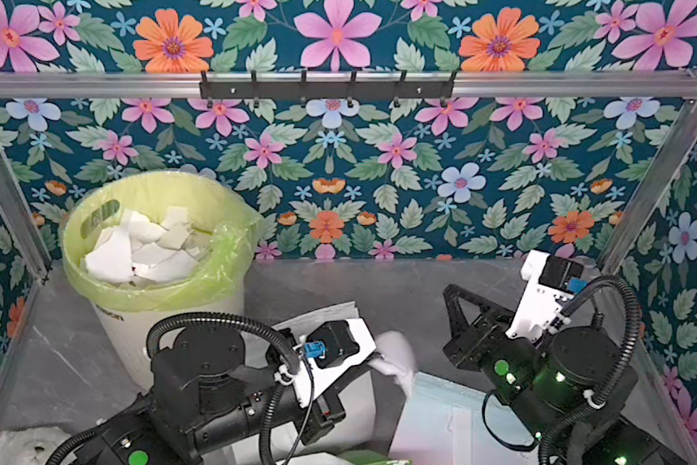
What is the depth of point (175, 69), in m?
0.941
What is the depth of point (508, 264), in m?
1.238
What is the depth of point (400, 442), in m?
0.798
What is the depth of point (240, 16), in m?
0.877
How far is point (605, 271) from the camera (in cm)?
124.7
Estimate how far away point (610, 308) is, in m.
1.184
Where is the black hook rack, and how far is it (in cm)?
(298, 91), 93.8 cm
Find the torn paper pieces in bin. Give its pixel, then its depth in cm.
(168, 249), 90.7 cm
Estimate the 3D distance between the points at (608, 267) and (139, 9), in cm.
102.1
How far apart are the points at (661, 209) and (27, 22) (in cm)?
112.7
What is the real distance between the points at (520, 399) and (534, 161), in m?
0.666
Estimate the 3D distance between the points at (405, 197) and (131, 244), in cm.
54.4
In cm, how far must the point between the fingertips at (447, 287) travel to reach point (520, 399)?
16.3
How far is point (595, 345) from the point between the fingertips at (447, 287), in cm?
20.1
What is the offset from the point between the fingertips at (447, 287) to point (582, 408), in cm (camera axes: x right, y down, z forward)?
6.1, 10.9, -19.3
